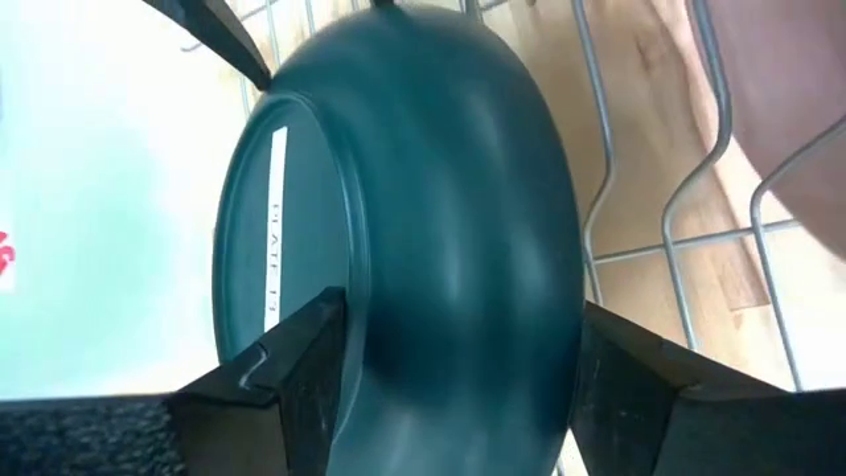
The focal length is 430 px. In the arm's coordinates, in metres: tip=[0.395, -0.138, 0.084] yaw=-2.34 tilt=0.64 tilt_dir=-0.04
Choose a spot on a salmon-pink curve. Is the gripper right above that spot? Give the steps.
Salmon-pink curve: pixel (793, 132)
Spot straight below the gripper: (533, 296)
Offset right in the picture ≈ 0.094 m
Offset up in the picture ≈ 0.060 m
Picture right, in the arm's axes = (cos(yaw), sin(yaw)) = (cos(-2.34), sin(-2.34)) = (-0.696, -0.718)
Picture up, in the arm's axes = (-sin(yaw), cos(yaw)) = (0.718, -0.696)
Move = offset right × picture right + offset up × picture up = 0.094 × (-0.696, -0.718) + 0.060 × (0.718, -0.696) = (-0.022, -0.109) m
New position = tip + move = (0.395, -0.138) + (-0.022, -0.109) = (0.373, -0.247) m
Distance to move = √((-0.022)² + (-0.109)²) = 0.111 m
Lined up (within 0.02 m)? 0.111 ≥ 0.02, so no
